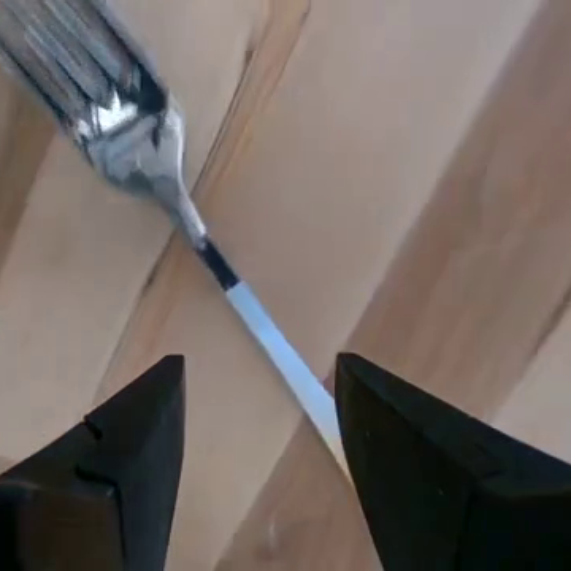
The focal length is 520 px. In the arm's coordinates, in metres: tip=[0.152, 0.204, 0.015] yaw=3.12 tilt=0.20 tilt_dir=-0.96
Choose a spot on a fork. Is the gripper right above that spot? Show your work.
Fork: at (162, 183)
Going straight down, the gripper lands at: (269, 338)
Error right in the picture ≈ -0.027 m
Error up in the picture ≈ 0.039 m
Picture right, in the arm's axes = (cos(yaw), sin(yaw)) = (cos(3.12), sin(3.12)) = (-1.000, 0.022)
Picture up, in the arm's axes = (-sin(yaw), cos(yaw)) = (-0.022, -1.000)
Move = error right × picture right + error up × picture up = -0.027 × (-1.000, 0.022) + 0.039 × (-0.022, -1.000) = (0.026, -0.040) m
New position = tip + move = (0.152, 0.204) + (0.026, -0.040) = (0.178, 0.164) m
Length of the move = √(0.026² + (-0.040)²) = 0.048 m
Lined up (within 0.02 m)? 0.048 ≥ 0.02, so no
